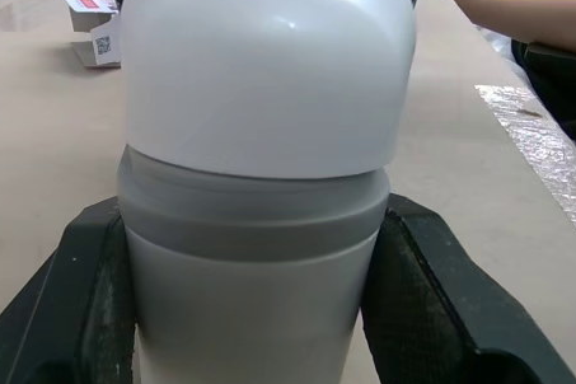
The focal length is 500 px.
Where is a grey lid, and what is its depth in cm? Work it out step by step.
Position in the image: (186, 211)
Endpoints: (120, 198), (381, 222)
Apparent span = √((381 - 120)² + (222 - 198)²) = 262 px
True span ≈ 3.9 cm
Depth = focal length · true span / apparent span = 500 · 3.9 / 262 = 7.4 cm
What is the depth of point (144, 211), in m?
0.07
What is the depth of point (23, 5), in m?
0.45
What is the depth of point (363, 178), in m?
0.07
